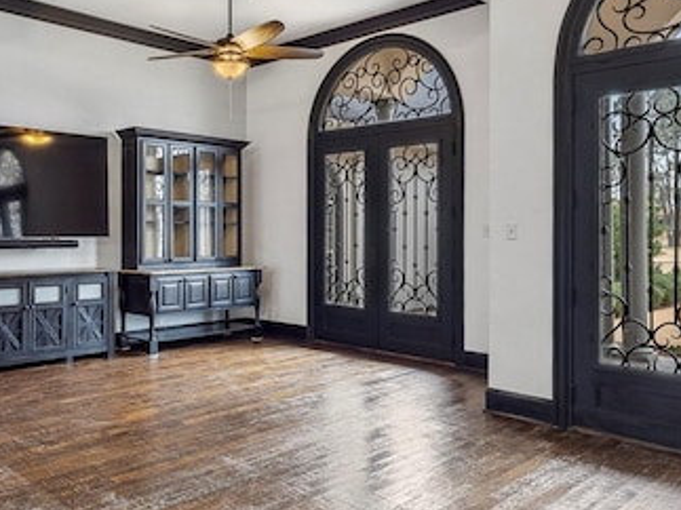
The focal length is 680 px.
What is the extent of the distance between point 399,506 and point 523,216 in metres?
2.13

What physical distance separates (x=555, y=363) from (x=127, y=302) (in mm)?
3988

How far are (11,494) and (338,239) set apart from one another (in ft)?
14.6

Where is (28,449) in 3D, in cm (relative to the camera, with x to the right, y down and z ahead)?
(-171, 106, 360)

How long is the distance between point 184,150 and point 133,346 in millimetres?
2037

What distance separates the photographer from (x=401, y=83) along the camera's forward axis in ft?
21.5

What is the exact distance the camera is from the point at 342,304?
6987mm

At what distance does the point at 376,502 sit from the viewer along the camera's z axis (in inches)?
123

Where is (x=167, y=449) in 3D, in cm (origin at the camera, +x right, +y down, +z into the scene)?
(-95, 106, 369)

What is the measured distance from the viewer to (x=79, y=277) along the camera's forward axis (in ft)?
19.1

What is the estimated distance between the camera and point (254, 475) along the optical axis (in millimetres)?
3373

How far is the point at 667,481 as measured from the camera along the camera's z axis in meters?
3.52

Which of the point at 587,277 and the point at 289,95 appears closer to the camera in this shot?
the point at 587,277

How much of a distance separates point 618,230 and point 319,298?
356 centimetres

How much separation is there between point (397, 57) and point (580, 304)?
3.30 metres

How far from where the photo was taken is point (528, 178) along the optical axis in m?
4.44

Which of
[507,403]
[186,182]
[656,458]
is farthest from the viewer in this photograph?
[186,182]

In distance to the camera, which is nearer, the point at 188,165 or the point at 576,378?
the point at 576,378

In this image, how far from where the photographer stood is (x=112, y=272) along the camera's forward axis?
6.06 metres

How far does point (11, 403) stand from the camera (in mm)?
4507

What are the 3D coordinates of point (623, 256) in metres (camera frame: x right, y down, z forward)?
(1.61, 0.00, 4.14)

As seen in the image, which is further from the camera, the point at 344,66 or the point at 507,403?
the point at 344,66

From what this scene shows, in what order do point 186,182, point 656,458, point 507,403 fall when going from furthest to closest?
1. point 186,182
2. point 507,403
3. point 656,458
